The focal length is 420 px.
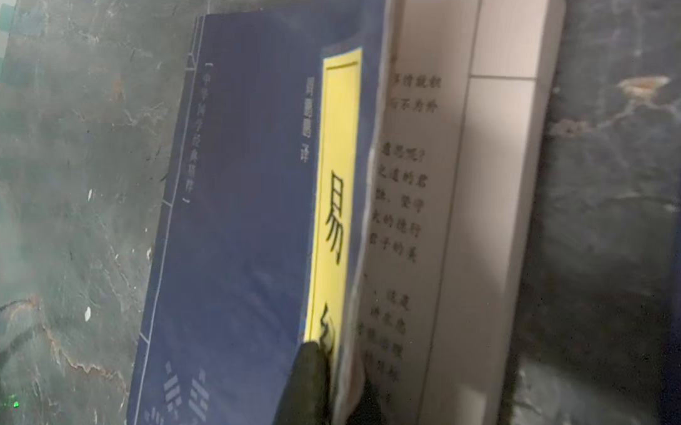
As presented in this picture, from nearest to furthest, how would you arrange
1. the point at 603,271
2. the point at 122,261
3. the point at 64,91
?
the point at 603,271 → the point at 122,261 → the point at 64,91

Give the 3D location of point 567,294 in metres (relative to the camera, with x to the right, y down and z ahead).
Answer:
(0.042, 0.014, 0.083)

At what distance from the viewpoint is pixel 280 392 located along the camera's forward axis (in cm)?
12.7

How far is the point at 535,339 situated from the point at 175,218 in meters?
0.129

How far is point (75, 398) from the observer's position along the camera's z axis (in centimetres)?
23.6

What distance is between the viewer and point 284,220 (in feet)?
0.416

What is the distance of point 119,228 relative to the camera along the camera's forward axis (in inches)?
8.29

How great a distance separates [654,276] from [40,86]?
389 mm

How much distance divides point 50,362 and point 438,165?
275mm

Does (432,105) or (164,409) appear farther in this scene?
(164,409)

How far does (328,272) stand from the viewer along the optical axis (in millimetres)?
103

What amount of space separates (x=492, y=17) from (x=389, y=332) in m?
0.068

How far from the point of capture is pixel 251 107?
0.138 m

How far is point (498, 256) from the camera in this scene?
0.085 meters

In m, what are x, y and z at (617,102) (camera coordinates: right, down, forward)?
(0.051, -0.019, 0.076)

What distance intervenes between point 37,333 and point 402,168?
294mm

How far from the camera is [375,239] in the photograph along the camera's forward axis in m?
0.101

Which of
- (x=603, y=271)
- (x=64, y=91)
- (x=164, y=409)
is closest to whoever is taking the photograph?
(x=603, y=271)

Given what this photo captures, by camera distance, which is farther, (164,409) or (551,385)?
(164,409)

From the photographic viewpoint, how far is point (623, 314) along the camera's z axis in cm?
7.8

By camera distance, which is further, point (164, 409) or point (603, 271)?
point (164, 409)

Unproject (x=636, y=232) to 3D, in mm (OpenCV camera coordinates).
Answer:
(51, 3, 76)

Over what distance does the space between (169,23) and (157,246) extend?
9.5 centimetres
